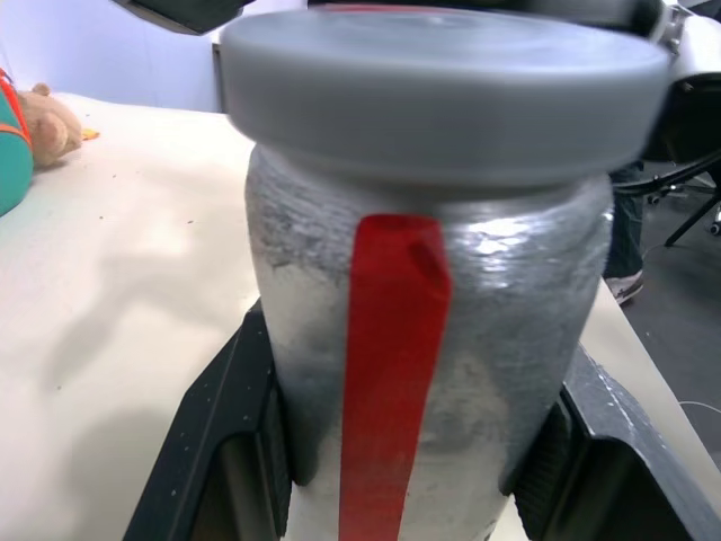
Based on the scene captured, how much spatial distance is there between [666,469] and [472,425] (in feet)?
0.082

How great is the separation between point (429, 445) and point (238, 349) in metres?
0.032

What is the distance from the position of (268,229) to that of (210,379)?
2.5cm

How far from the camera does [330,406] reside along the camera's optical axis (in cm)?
5.8

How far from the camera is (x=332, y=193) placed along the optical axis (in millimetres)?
54

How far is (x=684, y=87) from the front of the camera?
0.744ft

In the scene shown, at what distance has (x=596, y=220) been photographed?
57mm

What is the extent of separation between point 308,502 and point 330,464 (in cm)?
1.4

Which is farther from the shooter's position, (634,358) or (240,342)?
(634,358)

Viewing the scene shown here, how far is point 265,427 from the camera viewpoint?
0.197 ft

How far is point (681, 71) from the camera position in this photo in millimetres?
224

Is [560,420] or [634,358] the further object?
[634,358]

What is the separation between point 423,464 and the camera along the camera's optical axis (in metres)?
0.060

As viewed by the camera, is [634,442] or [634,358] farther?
[634,358]

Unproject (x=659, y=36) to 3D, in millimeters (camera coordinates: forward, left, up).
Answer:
(226, -154, 121)

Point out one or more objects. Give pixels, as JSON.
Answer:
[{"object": "red strip", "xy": [394, 372]}]

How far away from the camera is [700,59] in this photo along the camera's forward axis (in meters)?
0.220

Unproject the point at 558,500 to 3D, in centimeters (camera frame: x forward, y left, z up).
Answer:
(6.3, -2.9, -3.3)
